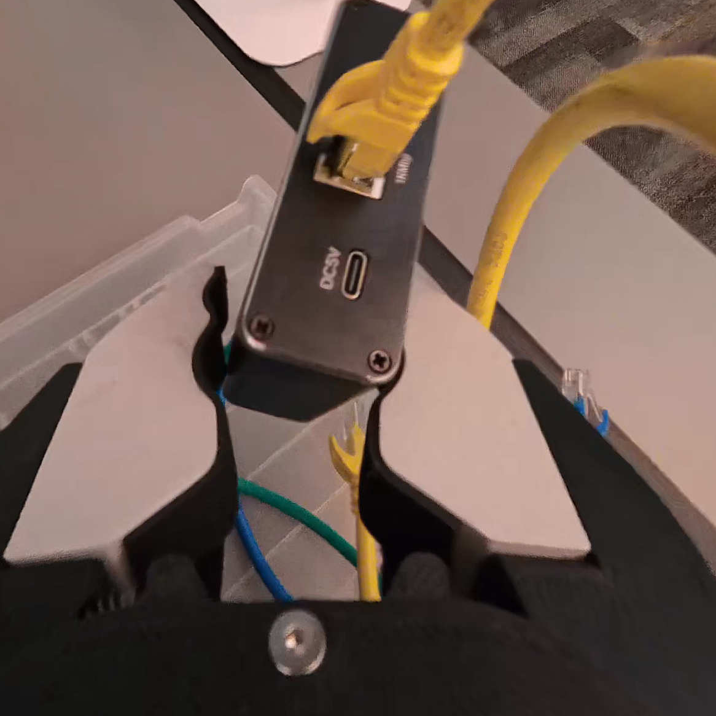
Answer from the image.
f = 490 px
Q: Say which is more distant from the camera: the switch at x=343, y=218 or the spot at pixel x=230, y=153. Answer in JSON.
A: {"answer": "spot at pixel x=230, y=153"}
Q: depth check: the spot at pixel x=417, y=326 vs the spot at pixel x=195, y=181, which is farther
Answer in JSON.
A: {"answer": "spot at pixel x=195, y=181"}
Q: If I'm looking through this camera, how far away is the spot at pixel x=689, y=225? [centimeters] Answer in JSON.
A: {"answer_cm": 133.8}
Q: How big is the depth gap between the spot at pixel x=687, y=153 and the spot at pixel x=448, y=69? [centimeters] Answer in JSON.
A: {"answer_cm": 135.7}
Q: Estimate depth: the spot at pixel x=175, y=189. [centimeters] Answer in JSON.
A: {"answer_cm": 30.2}
